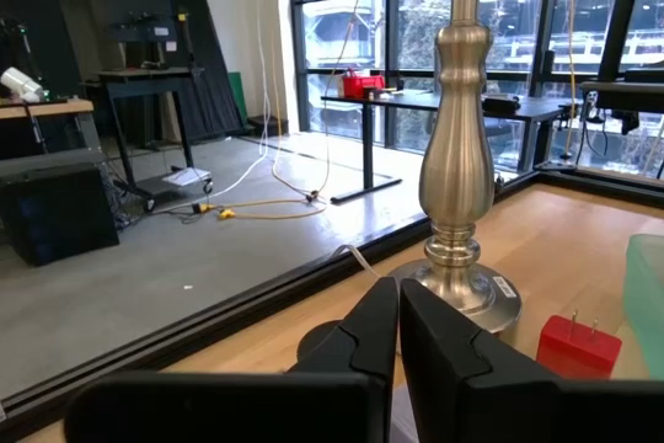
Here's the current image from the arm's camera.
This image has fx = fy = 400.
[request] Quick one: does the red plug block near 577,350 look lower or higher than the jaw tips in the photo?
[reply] lower
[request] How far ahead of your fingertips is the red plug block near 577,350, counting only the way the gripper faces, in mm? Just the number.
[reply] 123
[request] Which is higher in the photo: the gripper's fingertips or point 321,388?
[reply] the gripper's fingertips
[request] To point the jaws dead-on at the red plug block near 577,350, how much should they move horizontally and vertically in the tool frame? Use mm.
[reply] right: 135, down: 112
